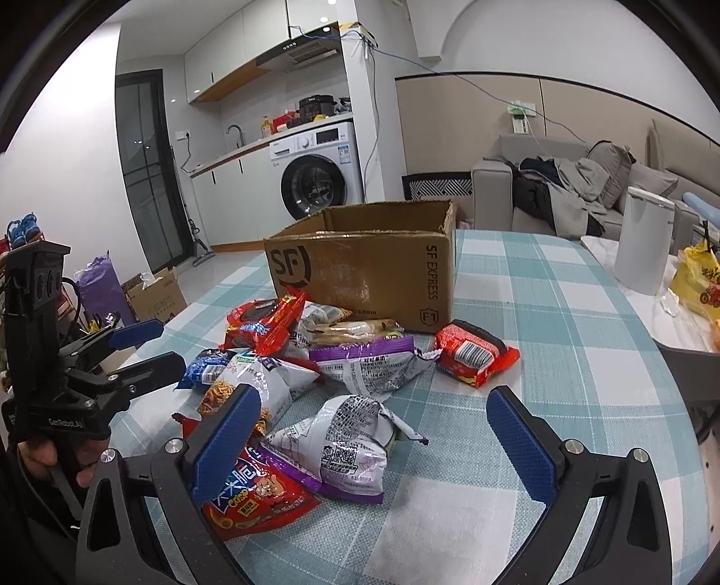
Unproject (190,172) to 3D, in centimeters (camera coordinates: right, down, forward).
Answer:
(-190.7, -144.9, 215.0)

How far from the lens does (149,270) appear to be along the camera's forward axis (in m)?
1.482

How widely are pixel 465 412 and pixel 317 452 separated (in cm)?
12.4

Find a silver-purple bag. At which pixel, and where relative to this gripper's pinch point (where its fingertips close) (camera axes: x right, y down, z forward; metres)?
[346,446], offset (-0.017, 0.043, 0.020)

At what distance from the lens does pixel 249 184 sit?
6.554 ft

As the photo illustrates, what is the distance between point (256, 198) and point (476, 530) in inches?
96.75

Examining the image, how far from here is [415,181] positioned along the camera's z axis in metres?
2.018

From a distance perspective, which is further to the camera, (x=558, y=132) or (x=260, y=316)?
(x=558, y=132)

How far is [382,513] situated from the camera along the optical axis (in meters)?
0.146

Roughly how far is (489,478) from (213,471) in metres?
0.171

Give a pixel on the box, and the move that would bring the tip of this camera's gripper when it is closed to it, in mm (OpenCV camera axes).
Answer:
(365, 274), offset (-9, -74, 151)

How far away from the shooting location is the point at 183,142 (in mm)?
1959

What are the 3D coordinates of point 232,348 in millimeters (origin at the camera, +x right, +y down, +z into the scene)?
(-132, 35, 235)

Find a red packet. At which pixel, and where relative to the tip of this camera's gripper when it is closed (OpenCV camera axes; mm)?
[475,353], offset (85, -1, 91)

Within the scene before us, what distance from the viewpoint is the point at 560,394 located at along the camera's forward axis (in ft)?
0.648

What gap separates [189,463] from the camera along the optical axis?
0.182ft

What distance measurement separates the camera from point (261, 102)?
198.0cm

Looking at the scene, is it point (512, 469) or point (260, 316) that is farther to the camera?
point (260, 316)

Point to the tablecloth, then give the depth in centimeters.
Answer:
(562, 315), 28.8 centimeters

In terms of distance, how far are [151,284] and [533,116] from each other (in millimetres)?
2741

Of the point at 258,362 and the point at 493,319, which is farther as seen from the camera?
the point at 493,319

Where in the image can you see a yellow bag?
(698, 279)

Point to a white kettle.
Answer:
[644,239]
